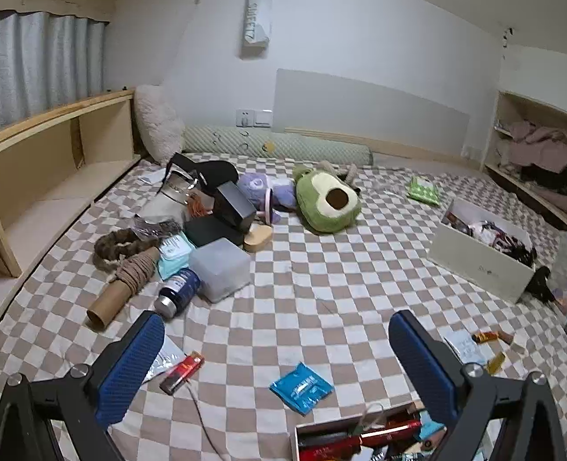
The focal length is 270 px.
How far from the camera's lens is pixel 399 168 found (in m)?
1.220

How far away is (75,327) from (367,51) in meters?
1.496

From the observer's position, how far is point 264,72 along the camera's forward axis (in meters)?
1.112

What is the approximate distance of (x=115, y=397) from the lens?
60 millimetres

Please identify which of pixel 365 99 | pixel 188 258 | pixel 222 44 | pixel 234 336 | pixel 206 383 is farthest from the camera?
pixel 365 99

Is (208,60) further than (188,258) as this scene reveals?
Yes

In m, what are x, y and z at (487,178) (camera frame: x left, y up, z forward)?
(-1.295, 0.334, 1.330)

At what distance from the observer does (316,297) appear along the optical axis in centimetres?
51.6

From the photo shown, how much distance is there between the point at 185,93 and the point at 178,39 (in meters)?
0.291

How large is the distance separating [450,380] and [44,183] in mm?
1067

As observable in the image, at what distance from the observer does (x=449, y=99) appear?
120.9 centimetres

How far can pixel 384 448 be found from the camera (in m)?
0.232

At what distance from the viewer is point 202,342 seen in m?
0.392

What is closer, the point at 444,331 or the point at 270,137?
the point at 444,331

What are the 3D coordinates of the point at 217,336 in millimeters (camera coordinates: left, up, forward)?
(108, -174, 410)

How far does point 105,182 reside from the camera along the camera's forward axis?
0.756m

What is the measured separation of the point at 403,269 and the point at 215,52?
1.185 m
